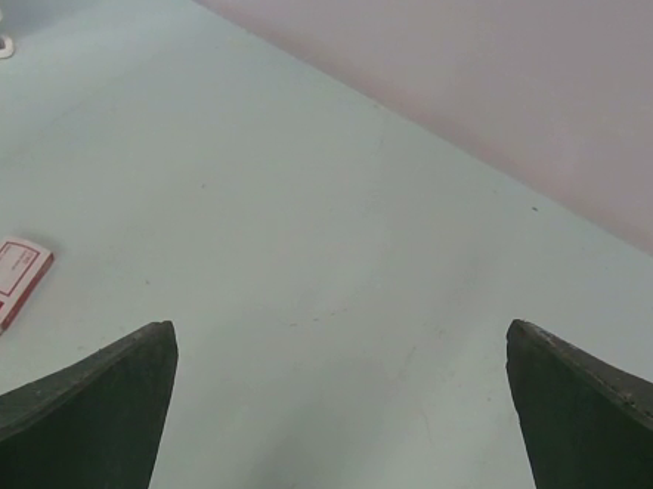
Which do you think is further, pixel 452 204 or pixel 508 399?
pixel 452 204

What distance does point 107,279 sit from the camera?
17.73 inches

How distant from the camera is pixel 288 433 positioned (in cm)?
40.0

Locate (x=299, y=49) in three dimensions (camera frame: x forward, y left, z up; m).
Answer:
(0.668, 0.031, 0.221)

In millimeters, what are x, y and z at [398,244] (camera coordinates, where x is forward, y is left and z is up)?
(529, -66, 0)

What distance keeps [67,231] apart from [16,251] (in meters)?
0.05

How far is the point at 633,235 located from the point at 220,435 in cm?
45.9

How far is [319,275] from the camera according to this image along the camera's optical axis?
491 mm

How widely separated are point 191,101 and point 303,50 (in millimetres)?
150

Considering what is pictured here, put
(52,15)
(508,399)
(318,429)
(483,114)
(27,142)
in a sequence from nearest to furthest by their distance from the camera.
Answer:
(318,429) → (508,399) → (27,142) → (483,114) → (52,15)

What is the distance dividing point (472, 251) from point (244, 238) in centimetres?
21.1

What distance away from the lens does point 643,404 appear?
0.09 meters

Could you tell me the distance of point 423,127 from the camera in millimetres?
644

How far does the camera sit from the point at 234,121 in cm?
59.2

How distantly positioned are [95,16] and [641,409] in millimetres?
708

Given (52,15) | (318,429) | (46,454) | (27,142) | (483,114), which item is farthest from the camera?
(52,15)

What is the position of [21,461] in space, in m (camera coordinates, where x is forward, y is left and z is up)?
(0.079, 0.042, -0.030)

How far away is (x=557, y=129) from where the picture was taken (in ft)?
1.85

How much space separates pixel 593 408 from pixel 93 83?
0.60 m

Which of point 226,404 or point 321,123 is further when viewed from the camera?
point 321,123

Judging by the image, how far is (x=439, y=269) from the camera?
518mm

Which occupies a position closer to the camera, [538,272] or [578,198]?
[538,272]

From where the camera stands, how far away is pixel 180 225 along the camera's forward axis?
498 millimetres
